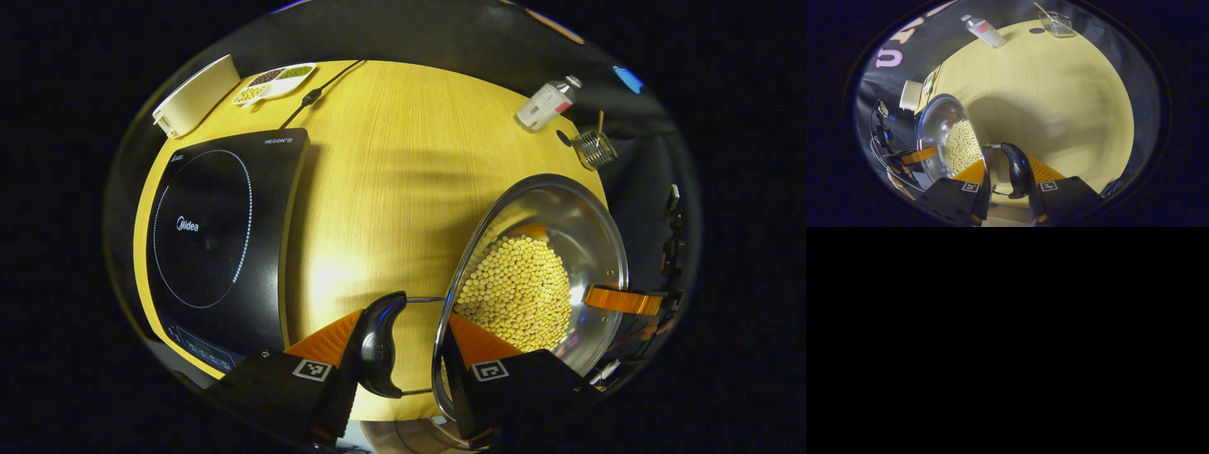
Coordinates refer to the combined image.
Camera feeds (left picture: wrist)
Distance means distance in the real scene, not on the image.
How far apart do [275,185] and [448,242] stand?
0.528 ft

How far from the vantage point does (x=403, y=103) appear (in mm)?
204

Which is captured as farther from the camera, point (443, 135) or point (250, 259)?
point (443, 135)

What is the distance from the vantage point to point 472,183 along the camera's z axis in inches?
7.82

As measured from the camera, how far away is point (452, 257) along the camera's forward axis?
0.18 meters

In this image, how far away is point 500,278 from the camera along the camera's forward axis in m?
0.17

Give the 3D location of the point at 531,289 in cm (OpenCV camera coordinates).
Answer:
(13.3, 6.8, 16.9)

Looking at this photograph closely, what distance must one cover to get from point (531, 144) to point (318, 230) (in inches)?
12.48

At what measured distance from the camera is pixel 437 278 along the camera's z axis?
0.568ft

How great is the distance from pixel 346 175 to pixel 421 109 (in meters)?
0.14

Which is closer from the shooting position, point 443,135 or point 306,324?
point 306,324

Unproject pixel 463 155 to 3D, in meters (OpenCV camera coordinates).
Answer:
(0.068, -0.096, 0.204)

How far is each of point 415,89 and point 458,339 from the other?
1.038 feet

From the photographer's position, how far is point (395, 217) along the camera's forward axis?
7.02 inches

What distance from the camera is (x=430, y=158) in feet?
0.64

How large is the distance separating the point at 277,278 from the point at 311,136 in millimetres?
164

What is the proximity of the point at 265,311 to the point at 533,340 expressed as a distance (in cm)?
26.6

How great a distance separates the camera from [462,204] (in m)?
0.19

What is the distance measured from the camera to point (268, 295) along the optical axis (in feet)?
0.40

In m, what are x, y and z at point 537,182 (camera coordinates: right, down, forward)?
(0.103, -0.042, 0.126)

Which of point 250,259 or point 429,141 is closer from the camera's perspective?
point 250,259
